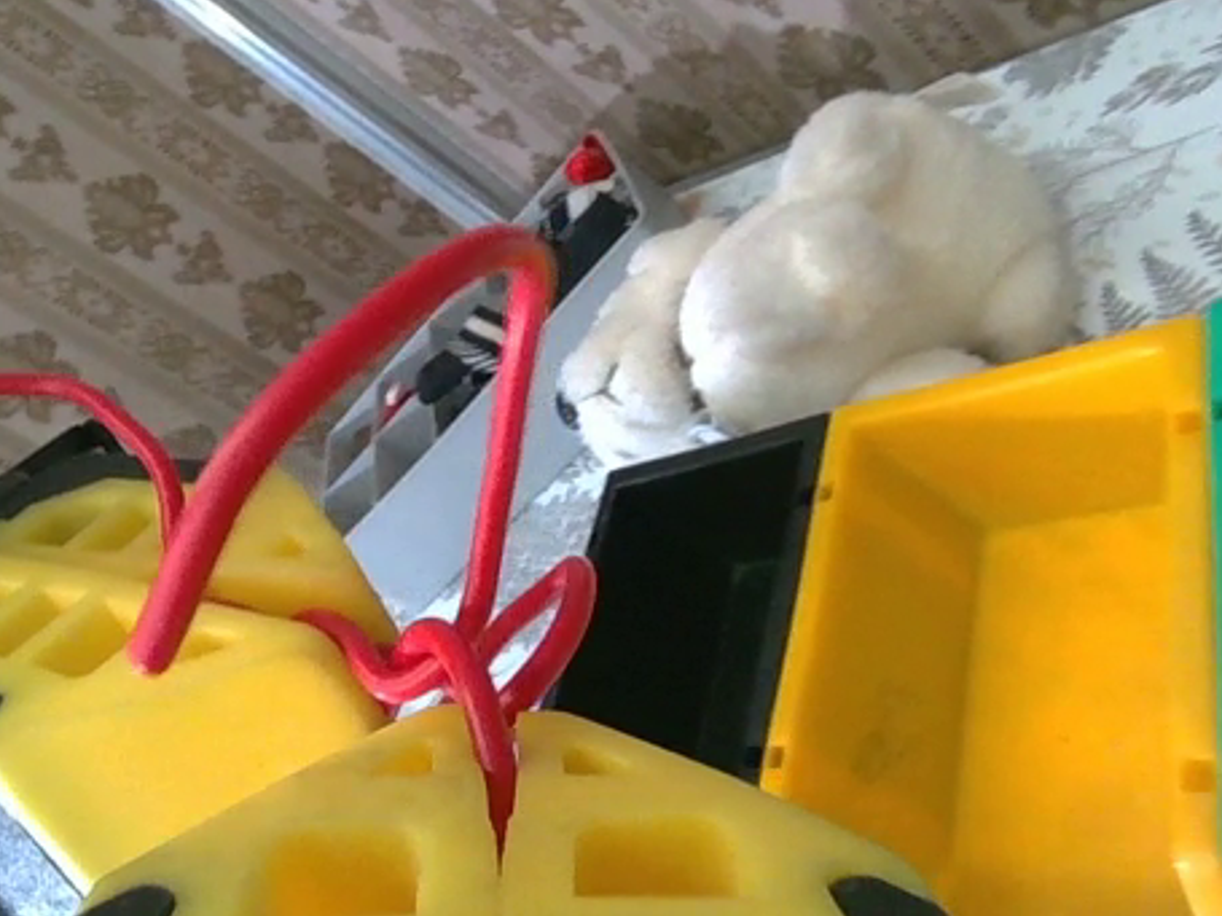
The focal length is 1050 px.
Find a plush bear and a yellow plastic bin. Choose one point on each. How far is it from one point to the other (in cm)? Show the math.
Plush bear: at (901, 261), depth ≈ 36.1 cm
Yellow plastic bin: at (997, 710), depth ≈ 33.9 cm
Gap in the image plane ≈ 15.0 cm
Depth gap = 36.1 − 33.9 = 2.2 cm
Straight-line distance = √(gap in the image plane² + depth gap²) = √(15.0² + 2.2²) = 15.2 cm
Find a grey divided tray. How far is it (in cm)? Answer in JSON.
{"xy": [401, 484], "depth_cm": 63.8}
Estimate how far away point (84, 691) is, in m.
0.103
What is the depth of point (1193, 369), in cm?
26.6
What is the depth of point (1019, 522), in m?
0.364
